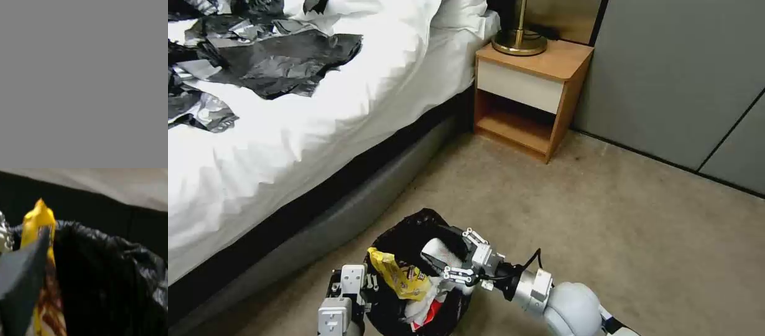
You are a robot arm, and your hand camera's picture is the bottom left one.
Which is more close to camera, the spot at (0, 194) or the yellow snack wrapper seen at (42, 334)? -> the yellow snack wrapper seen at (42, 334)
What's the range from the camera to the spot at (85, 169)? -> 45.0 cm
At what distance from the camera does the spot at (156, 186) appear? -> 43.4 cm
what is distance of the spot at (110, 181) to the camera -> 45.3 cm
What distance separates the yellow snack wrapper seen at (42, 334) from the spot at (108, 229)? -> 31.5 cm
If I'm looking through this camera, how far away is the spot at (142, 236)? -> 49.5 cm
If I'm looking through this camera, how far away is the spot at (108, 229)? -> 51.5 cm
